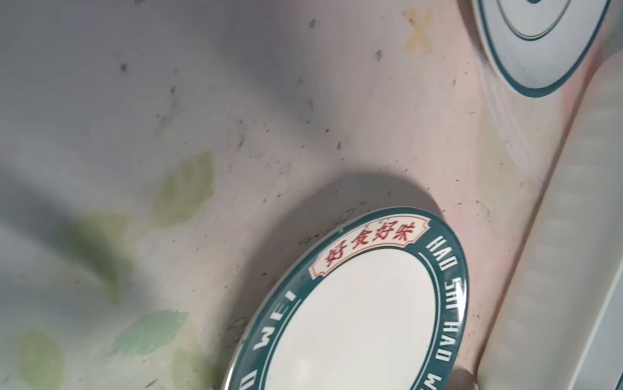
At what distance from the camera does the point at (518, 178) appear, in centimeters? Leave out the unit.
26
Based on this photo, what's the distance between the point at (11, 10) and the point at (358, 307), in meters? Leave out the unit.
0.17
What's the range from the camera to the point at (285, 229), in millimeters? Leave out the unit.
143
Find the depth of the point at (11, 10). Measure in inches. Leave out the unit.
3
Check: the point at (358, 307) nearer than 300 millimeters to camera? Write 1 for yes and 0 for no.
1
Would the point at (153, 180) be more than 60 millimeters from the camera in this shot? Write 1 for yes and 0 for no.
1
